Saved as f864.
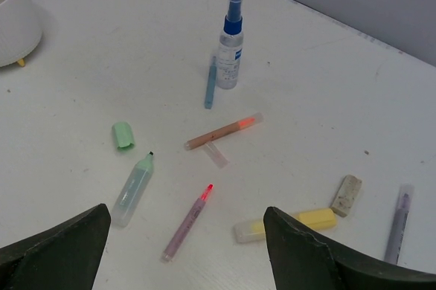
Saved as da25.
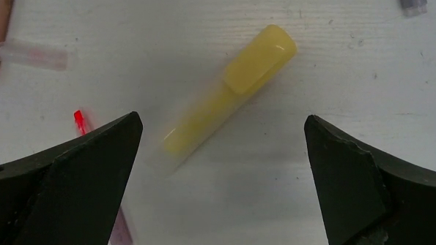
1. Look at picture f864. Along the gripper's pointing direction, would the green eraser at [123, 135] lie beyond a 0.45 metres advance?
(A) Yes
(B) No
B
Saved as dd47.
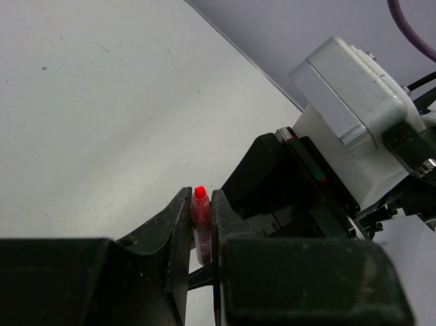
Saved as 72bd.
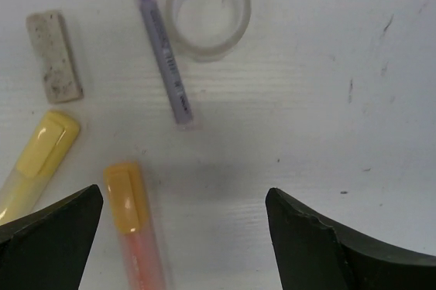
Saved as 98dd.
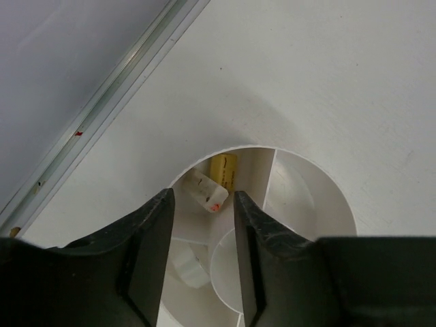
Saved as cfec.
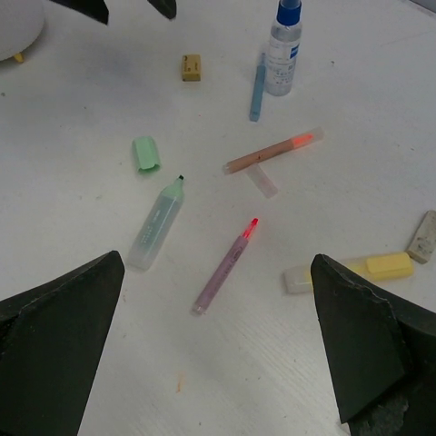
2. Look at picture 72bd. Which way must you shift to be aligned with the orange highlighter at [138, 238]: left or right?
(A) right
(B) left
B
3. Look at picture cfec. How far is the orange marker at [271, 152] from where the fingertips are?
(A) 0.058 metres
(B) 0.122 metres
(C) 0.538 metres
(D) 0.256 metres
D
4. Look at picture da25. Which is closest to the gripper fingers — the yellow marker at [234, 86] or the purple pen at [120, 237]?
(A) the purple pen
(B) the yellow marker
B
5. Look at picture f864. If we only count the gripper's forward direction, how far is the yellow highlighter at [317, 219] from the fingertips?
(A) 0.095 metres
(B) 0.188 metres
A
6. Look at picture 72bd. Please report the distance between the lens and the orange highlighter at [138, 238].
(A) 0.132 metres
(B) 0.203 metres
B
